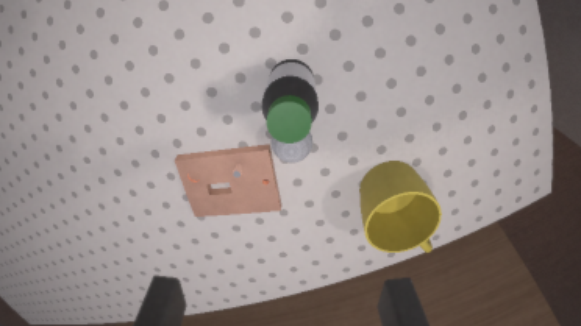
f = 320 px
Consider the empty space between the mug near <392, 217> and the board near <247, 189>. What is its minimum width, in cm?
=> approximately 8.8cm
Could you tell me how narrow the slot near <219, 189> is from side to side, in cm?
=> approximately 1.5cm
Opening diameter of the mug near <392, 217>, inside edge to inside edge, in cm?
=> approximately 7.4cm
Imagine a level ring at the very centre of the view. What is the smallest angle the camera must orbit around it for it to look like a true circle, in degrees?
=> approximately 31 degrees
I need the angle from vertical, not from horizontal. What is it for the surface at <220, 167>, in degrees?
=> approximately 90 degrees
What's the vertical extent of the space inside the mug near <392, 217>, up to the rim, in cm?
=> approximately 5.9cm
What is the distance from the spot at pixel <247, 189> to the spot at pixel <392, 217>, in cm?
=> approximately 16.9cm
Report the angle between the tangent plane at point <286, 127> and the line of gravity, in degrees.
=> approximately 90 degrees
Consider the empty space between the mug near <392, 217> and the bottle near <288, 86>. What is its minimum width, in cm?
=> approximately 10.3cm
